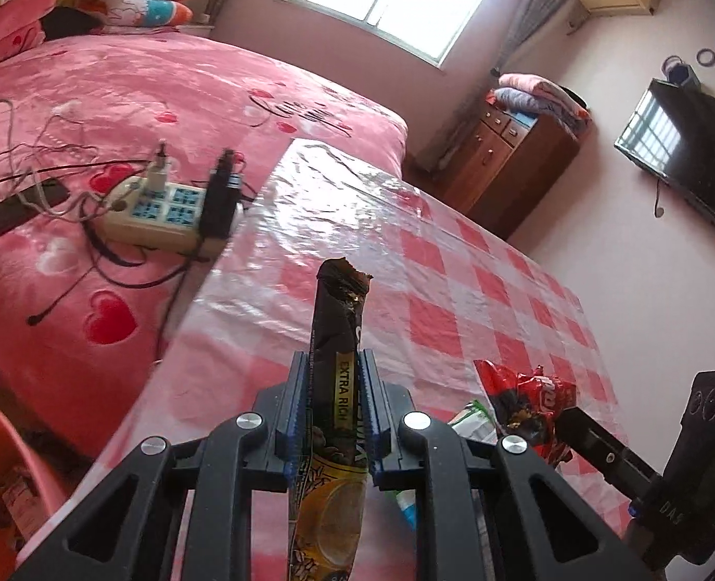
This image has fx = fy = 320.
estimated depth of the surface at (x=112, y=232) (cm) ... 27
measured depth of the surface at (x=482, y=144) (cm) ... 179
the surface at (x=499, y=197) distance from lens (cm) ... 156
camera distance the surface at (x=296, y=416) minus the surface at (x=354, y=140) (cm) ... -70
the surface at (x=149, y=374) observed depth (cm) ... 21
